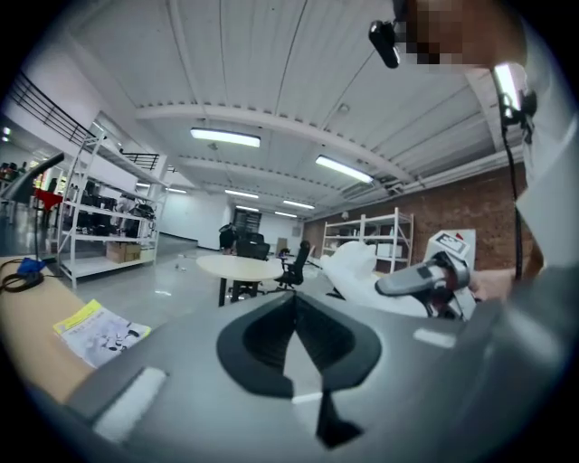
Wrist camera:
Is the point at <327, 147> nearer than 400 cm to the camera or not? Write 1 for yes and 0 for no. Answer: 1
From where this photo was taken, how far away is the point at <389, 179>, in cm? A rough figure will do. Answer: 266 cm.
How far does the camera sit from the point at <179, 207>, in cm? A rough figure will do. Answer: 447 cm.
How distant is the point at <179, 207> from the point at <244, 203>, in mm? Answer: 2674 mm.
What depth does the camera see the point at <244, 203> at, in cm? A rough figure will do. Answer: 512 cm.
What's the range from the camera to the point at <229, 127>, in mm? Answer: 1925 mm.
